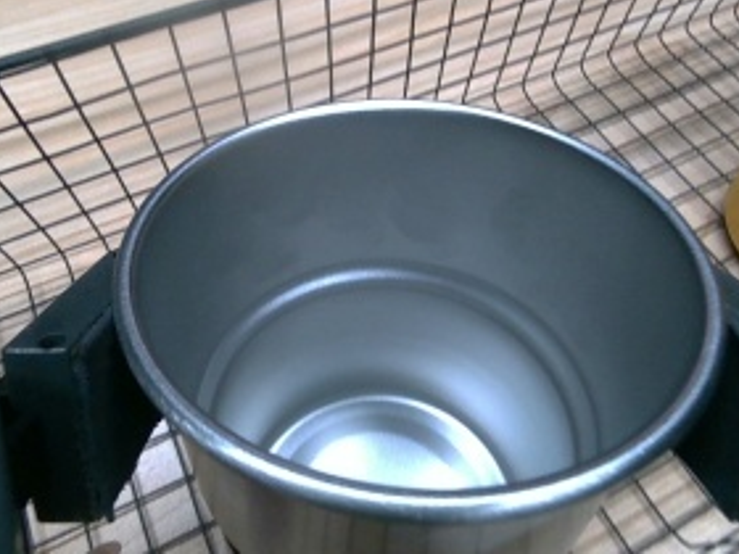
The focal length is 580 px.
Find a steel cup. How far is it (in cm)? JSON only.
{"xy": [418, 328], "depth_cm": 12.5}
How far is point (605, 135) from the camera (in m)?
0.20
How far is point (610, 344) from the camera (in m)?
0.09
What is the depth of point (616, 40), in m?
0.23
